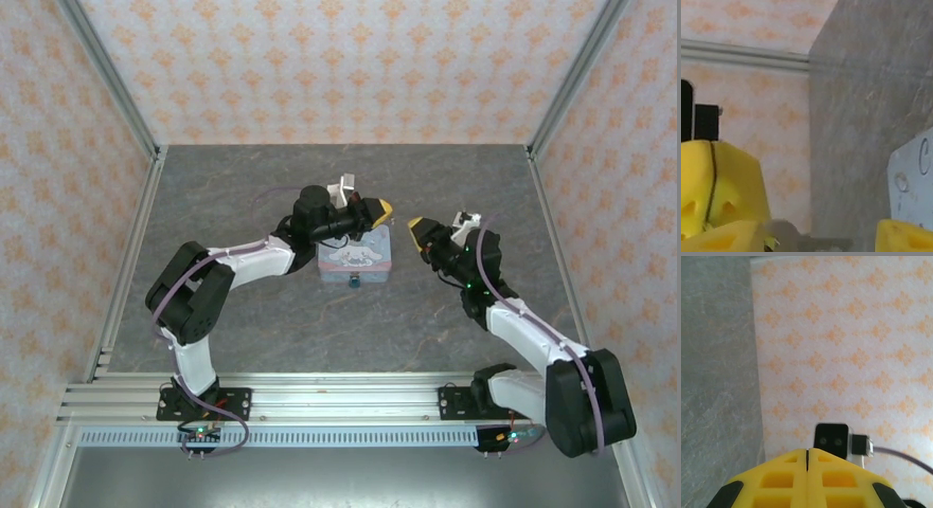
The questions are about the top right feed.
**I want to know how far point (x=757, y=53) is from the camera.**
92.4 cm, roughly.

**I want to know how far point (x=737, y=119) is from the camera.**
90.1 cm, roughly.

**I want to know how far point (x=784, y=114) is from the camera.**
93.2 cm, roughly.

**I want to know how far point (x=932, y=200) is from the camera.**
26.9 cm, roughly.

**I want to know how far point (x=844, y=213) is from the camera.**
63.3 cm, roughly.

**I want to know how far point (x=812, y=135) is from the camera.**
83.3 cm, roughly.

